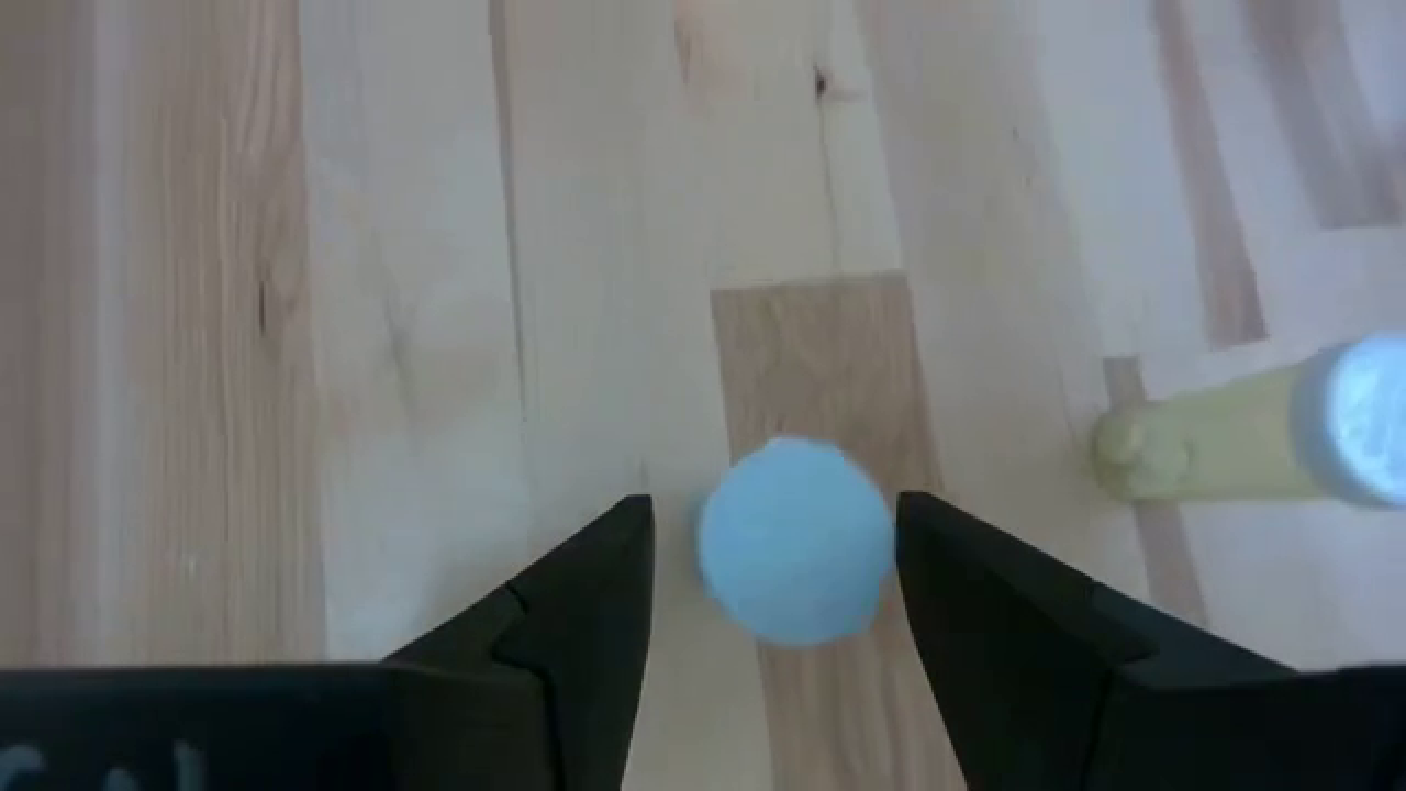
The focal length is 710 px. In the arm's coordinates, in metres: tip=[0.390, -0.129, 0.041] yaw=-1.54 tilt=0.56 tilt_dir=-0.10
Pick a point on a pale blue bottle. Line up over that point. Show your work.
Pale blue bottle: at (796, 541)
Where the gripper would land: (775, 527)
Gap right in the image: about 0.000 m
Gap up in the image: about -0.002 m
Image right, in the arm's axes = (cos(yaw), sin(yaw)) = (cos(-1.54), sin(-1.54)) = (0.031, -1.000)
Image up, in the arm's axes = (-sin(yaw), cos(yaw)) = (1.000, 0.031)
Move = gap right * image right + gap up * image up = 0.000 * (0.031, -1.000) + (-0.002) * (1.000, 0.031) = (-0.002, 0.000) m
Target = tip + move = (0.390, -0.129) + (-0.002, 0.000) = (0.388, -0.129) m
Distance to move = sqrt((-0.002)^2 + 0.000^2) = 0.002 m
Lined up before moving (within 0.02 m)? 0.002 < 0.02, so yes
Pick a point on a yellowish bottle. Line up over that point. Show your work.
Yellowish bottle: at (1262, 429)
Where the gripper would land: (775, 527)
Gap right in the image: about 0.082 m
Gap up in the image: about 0.016 m
Image right, in the arm's axes = (cos(yaw), sin(yaw)) = (cos(-1.54), sin(-1.54)) = (0.031, -1.000)
Image up, in the arm's axes = (-sin(yaw), cos(yaw)) = (1.000, 0.031)
Move = gap right * image right + gap up * image up = 0.082 * (0.031, -1.000) + 0.016 * (1.000, 0.031) = (0.019, -0.082) m
Target = tip + move = (0.390, -0.129) + (0.019, -0.082) = (0.409, -0.211) m
Distance to move = sqrt(0.019^2 + (-0.082)^2) = 0.084 m
Lined up before moving (within 0.02 m)? 0.084 >= 0.02, so no
